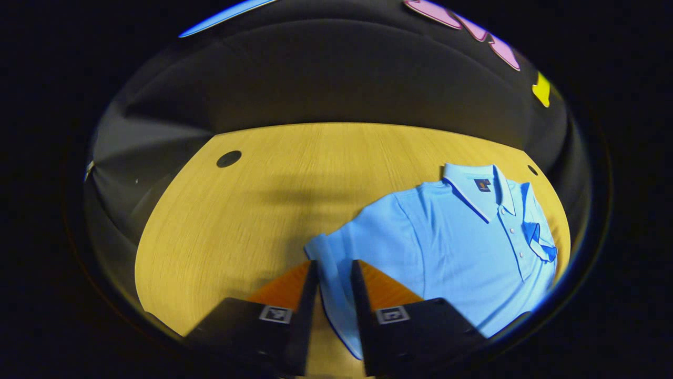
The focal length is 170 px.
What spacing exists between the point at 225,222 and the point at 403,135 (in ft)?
1.191

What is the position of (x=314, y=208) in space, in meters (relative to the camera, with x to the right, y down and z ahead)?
(-0.025, 0.019, 0.192)

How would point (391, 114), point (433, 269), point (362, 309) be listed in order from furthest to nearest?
point (391, 114) → point (433, 269) → point (362, 309)

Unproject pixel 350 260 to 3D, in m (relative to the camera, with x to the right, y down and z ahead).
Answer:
(0.014, 0.071, 0.147)

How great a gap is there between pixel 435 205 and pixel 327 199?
13.6 centimetres

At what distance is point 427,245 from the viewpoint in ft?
0.485

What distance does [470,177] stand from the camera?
0.214 meters

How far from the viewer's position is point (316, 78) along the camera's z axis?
0.717 feet

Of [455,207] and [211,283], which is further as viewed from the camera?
[455,207]

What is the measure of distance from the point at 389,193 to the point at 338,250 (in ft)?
0.326

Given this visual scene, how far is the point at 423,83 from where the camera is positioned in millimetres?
209

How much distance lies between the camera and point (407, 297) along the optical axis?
3.01 inches

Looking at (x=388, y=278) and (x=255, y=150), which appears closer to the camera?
(x=388, y=278)

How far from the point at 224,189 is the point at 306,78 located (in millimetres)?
244

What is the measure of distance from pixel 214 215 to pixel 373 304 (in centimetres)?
21.6

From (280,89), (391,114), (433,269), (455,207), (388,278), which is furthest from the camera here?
(391,114)

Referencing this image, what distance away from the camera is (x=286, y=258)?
0.149 meters

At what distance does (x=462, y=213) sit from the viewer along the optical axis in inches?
6.75

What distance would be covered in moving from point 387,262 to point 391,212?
2.54 inches

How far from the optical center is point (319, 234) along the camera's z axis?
16.6 cm

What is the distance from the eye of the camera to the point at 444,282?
4.66 inches

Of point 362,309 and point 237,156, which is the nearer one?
point 362,309

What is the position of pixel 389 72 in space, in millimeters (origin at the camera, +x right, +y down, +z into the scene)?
(89, -228, 199)
